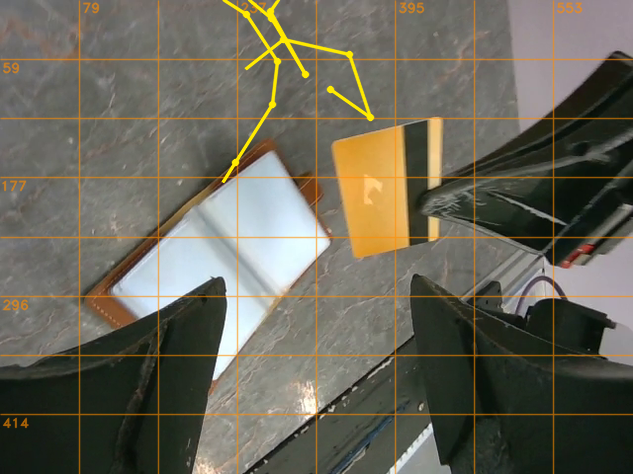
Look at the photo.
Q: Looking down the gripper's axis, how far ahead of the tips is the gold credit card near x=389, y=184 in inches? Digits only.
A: 2.7
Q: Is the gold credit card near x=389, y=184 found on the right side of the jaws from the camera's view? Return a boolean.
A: True
